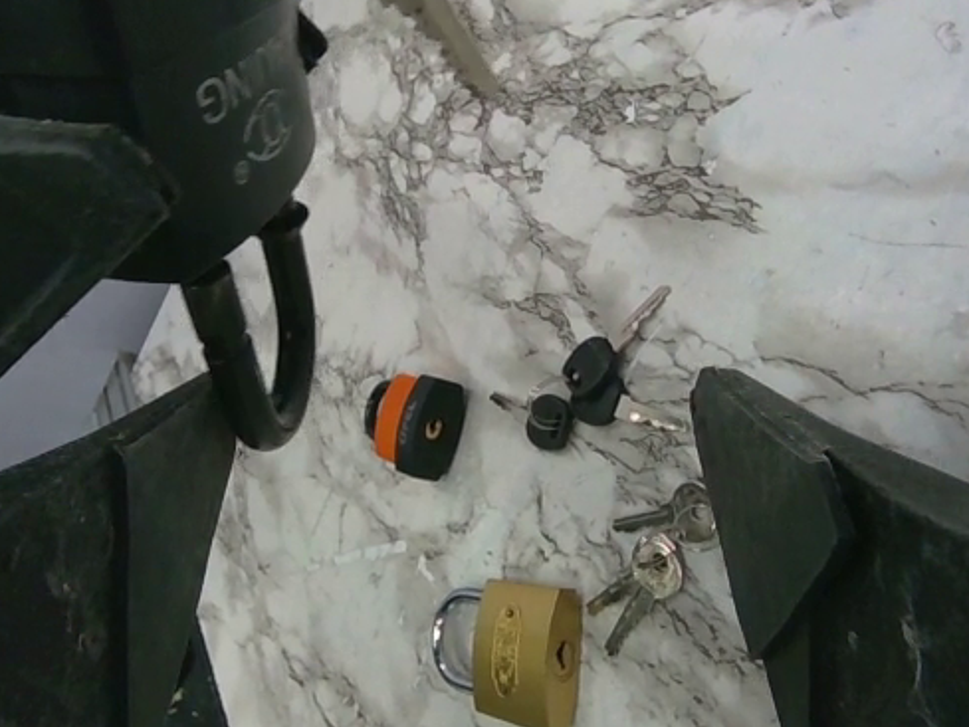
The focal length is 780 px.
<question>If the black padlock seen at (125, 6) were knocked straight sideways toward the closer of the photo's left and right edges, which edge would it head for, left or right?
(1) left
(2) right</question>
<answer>(1)</answer>
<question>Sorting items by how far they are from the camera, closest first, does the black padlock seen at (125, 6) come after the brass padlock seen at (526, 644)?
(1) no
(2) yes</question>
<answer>(1)</answer>
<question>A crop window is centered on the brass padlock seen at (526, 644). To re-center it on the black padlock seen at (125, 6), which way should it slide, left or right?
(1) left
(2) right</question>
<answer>(1)</answer>
